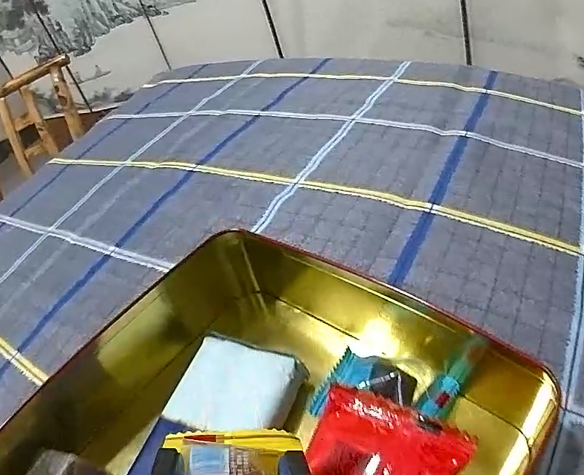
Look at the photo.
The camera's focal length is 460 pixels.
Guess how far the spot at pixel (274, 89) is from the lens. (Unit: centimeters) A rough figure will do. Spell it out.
fifty-two centimetres
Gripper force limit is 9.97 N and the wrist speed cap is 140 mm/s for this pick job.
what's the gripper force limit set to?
The gripper force limit is 9.97 N.
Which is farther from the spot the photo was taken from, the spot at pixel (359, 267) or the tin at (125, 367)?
the spot at pixel (359, 267)
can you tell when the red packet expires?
No, I can't tell its expiry date from this photo.
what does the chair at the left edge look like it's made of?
It looks like it's made of wood.
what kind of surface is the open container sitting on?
It's on a surface covered with a grey plaid cloth that has blue, white and yellow stripes.
